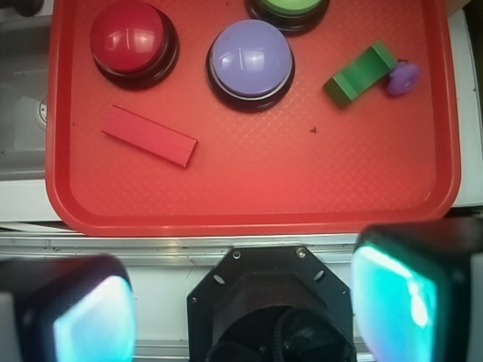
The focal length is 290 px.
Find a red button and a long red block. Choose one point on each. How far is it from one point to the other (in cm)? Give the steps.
Red button: pixel (128, 33), depth ~ 26.2 cm
Long red block: pixel (124, 124), depth ~ 28.2 cm
Difference in the image plane ~ 8.2 cm
Depth difference = 28.2 - 26.2 = 2.0 cm
Distance = sqrt(difference in the image plane**2 + depth difference**2) = sqrt(8.2**2 + 2.0**2) = 8.4 cm
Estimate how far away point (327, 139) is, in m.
0.29
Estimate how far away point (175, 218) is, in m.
0.29
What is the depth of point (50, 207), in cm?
28.9
